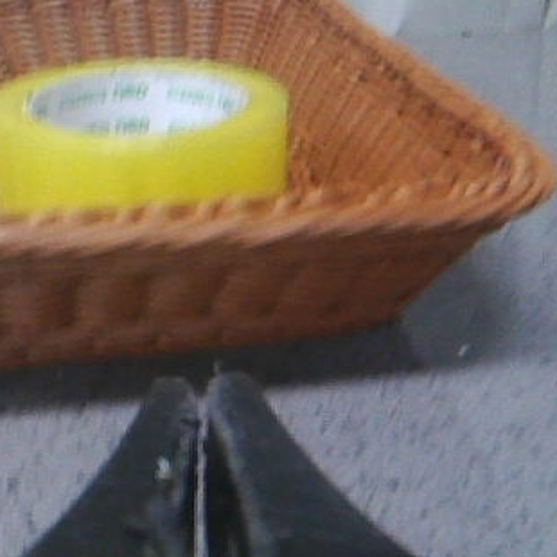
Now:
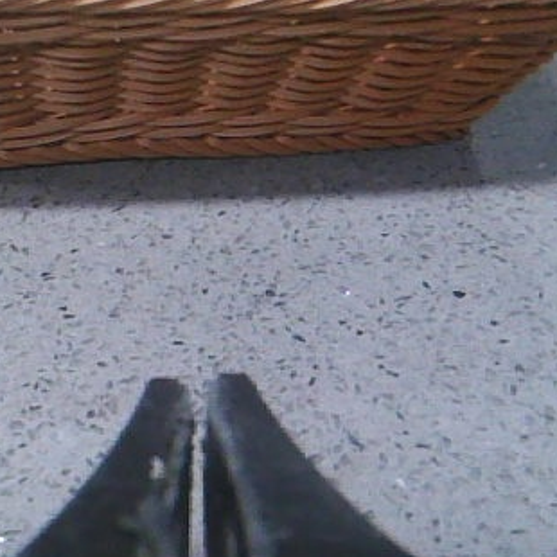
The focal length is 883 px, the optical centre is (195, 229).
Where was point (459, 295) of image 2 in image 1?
[393, 485]
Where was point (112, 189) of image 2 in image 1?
[73, 390]
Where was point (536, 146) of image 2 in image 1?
[456, 331]
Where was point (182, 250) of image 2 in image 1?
hidden
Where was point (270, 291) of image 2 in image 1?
hidden
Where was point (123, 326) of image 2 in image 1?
hidden
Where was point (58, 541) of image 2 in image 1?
on the gripper
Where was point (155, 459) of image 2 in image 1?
on the gripper
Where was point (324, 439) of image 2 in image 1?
out of view
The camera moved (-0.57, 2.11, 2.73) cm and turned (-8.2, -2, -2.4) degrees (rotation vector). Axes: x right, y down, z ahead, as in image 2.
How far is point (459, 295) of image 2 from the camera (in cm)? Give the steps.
Match in image 1: (393, 485)
Lens distortion: small
Without the rotation = (393, 485) rotated by (8.2, 2, 2.4) degrees = (411, 363)
Disparity in y = 363 - 295 = 68 px
Pixels from centre = 363 - 229 = 134 px
Depth = (focal length * move down - pixels from centre * move ahead) / disparity = (883 * 2.11 - 134 * 2.73) / 68 = (1863.13 - 365.82) / 68 = 1497.31 / 68 = 22.0 cm
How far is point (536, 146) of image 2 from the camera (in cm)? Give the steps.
Match in image 1: (456, 331)
Lens distortion: small
Without the rotation = (456, 331) rotated by (8.2, 2, 2.4) degrees = (486, 216)
Disparity in y = 216 - 146 = 70 px
Pixels from centre = 216 - 229 = -13 px
Depth = (focal length * move down - pixels from centre * move ahead) / disparity = (883 * 2.11 - (-13) * 2.73) / 70 = (1863.13 - (-35.49)) / 70 = 1898.62 / 70 = 27.1 cm
